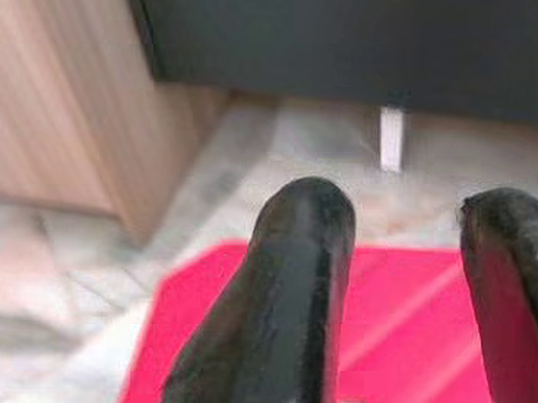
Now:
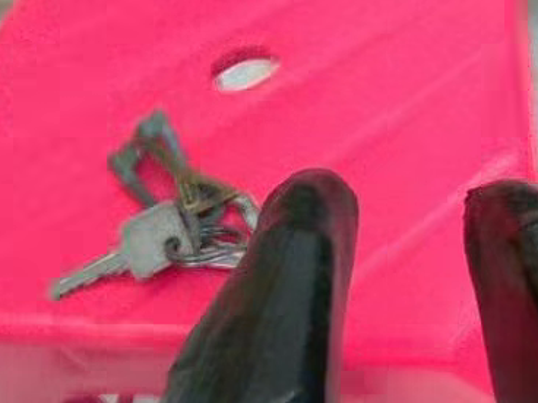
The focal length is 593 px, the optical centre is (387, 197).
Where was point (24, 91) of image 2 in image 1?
out of view
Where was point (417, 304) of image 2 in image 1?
out of view
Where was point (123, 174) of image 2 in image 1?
out of view
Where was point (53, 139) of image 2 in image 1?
out of view
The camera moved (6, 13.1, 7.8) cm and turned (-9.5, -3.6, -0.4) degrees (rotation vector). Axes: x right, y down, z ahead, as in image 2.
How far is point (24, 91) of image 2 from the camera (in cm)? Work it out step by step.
In image 1: out of view, so can't triangulate
Depth ≈ 27.4 cm
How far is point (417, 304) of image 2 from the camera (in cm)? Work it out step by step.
In image 1: out of view, so can't triangulate
Depth ≈ 20.7 cm
